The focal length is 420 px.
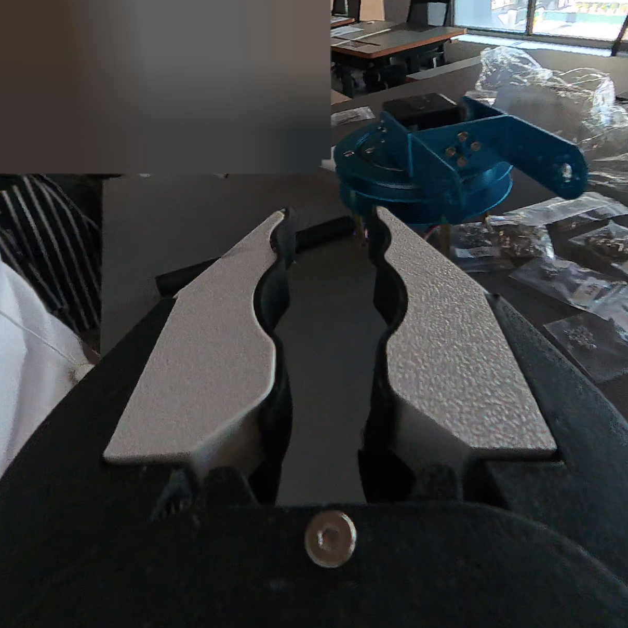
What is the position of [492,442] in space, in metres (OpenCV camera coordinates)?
(0.028, 0.019, 0.067)

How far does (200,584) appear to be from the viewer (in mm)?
53

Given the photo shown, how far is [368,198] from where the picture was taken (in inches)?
10.05

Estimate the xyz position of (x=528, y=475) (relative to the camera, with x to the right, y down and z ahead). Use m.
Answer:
(0.031, 0.022, 0.063)

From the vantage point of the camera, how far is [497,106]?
1.599 ft

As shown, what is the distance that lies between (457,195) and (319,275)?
12.7 centimetres

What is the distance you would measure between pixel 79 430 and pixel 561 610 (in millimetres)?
69

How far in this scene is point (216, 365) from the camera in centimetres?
8.1

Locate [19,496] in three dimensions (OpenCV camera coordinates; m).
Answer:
(-0.040, 0.024, 0.066)

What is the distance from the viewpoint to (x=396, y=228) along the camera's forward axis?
115mm

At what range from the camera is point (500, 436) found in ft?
0.222

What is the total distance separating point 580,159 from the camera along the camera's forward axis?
0.158m

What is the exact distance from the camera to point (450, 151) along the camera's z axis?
0.675 feet

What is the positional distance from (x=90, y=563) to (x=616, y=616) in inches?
2.28

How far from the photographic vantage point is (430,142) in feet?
0.671
